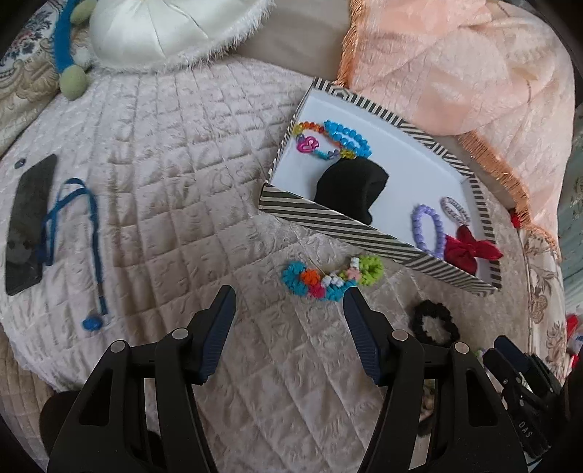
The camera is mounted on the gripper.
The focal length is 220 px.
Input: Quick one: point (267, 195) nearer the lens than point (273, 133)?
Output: yes
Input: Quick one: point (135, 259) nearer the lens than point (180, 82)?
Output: yes
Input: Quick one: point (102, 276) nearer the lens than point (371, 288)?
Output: yes
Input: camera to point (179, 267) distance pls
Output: approx. 5.9 inches
